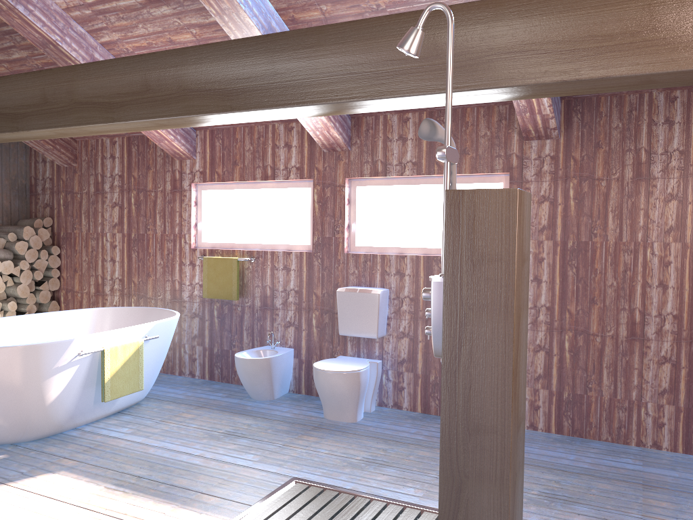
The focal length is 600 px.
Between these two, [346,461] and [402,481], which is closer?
[402,481]

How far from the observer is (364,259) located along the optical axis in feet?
15.1

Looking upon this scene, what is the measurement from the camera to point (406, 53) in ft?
7.60

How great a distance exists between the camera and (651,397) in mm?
3740

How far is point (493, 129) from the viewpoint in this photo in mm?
4128

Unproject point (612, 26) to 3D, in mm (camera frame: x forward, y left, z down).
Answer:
(2488, -1101, -966)

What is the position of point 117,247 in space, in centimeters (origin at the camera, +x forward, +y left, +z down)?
(581, 222, -12)

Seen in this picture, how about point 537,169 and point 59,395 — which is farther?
point 537,169

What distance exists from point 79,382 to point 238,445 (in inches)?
43.2

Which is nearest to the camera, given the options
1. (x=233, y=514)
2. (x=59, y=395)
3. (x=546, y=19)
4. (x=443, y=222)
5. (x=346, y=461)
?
(x=443, y=222)

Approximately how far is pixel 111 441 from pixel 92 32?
282 cm

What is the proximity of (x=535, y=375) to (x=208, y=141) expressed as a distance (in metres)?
3.31

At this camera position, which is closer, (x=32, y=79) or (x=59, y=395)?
(x=59, y=395)

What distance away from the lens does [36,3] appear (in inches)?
154

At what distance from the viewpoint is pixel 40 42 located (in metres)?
4.11

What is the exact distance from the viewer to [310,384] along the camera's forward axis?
486 centimetres

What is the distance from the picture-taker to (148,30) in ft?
13.5

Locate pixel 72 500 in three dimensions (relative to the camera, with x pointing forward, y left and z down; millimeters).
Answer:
(2919, 1335, 1170)

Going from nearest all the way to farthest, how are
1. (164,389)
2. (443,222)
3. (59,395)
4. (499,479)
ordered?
(499,479) < (443,222) < (59,395) < (164,389)

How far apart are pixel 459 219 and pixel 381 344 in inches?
101

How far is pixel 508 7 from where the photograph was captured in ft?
8.76

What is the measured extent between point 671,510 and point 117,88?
3.85 meters

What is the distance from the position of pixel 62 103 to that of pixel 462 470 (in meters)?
3.40
